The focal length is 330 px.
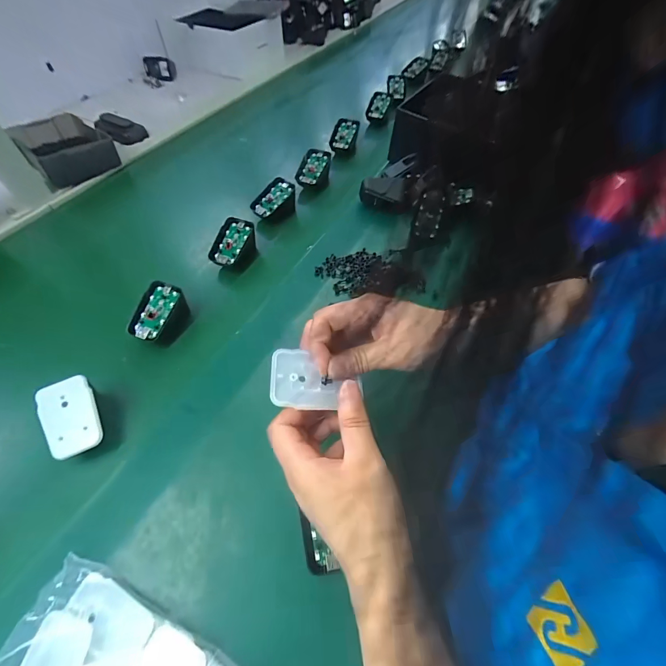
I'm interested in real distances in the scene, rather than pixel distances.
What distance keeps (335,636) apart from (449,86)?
81.0cm

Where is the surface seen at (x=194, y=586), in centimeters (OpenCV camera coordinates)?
(-10.8, 19.7, 25.9)

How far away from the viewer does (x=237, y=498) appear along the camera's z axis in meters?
0.309

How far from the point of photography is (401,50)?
4.580ft

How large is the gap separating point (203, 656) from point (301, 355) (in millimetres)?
218

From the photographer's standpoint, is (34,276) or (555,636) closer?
(555,636)

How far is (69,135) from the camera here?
607 millimetres

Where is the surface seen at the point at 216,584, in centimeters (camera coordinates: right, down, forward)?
(-9.2, 19.9, 26.3)

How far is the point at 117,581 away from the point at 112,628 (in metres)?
0.028

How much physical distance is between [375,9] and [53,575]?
5.312 feet

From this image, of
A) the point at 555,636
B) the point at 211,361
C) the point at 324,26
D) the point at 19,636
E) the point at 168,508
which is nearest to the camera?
the point at 555,636

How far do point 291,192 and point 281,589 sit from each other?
48.3 centimetres

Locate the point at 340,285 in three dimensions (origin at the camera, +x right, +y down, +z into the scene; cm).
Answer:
(1.0, -6.2, 43.3)

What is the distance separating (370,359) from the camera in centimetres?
24.7

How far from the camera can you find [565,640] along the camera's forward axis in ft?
0.445

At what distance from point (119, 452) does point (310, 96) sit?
44.16 inches

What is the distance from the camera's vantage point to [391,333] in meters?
0.249

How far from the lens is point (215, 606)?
0.828ft

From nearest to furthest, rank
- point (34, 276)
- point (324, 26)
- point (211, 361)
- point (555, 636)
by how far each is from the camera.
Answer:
point (555, 636), point (211, 361), point (34, 276), point (324, 26)

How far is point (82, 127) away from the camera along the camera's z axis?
601 millimetres

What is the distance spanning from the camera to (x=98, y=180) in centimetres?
54.6

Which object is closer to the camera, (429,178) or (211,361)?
(211,361)

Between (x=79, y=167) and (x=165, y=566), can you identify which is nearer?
(x=165, y=566)
